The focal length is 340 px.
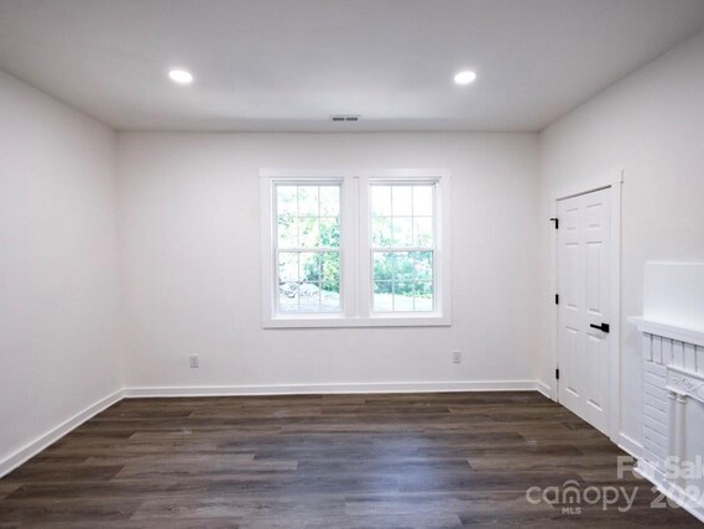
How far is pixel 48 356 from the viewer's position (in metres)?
2.57

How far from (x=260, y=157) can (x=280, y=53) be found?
1440mm

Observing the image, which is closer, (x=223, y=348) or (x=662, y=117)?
(x=662, y=117)

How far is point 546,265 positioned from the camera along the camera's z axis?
3.41 meters

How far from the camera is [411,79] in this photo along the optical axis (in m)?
2.45

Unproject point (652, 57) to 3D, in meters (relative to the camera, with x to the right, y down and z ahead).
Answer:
(1.92, -1.32, 2.20)

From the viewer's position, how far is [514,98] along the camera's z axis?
2758 mm

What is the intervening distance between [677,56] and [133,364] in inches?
195

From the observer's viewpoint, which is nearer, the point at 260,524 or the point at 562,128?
the point at 260,524

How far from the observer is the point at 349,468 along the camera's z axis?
2.25 meters

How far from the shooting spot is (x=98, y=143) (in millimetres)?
3158

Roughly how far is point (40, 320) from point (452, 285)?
3509 millimetres

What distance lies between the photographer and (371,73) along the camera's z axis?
2.36m

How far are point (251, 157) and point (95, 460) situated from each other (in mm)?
2787

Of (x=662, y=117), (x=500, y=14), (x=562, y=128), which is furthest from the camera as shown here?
(x=562, y=128)

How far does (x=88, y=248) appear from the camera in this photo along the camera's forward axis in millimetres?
3019

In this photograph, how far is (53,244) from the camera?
2.65m

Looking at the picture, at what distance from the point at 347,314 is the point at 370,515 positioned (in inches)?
74.4

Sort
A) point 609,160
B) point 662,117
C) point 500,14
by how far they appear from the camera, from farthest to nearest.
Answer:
point 609,160 → point 662,117 → point 500,14

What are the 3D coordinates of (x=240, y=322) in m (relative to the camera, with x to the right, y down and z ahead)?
(-1.14, 0.59, 3.47)

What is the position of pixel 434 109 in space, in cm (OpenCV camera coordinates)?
(72, -134, 297)

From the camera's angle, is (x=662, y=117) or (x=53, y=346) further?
(x=53, y=346)

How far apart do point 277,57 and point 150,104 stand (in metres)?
1.35
